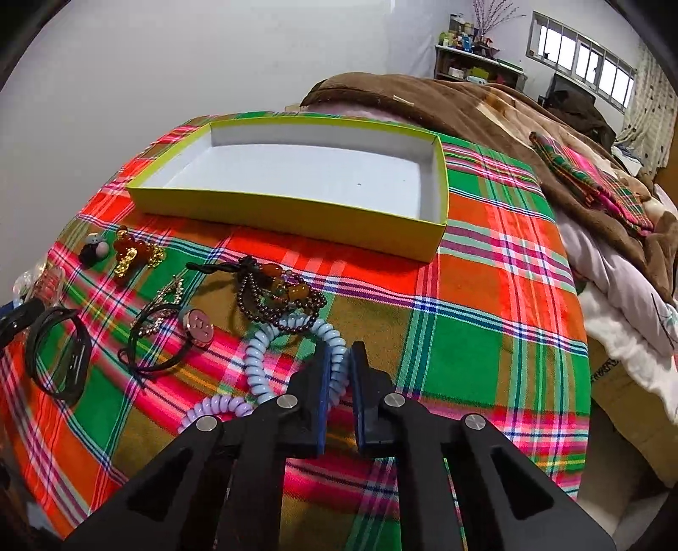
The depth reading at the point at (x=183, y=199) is 169 mm.
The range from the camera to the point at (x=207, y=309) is 141 mm.
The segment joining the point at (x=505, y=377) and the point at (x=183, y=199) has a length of 247 mm.
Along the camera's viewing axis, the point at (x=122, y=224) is 196 mm out.
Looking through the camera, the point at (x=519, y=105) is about 603 mm away.
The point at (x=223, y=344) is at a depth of 129 mm.
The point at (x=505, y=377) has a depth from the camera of 114 mm.
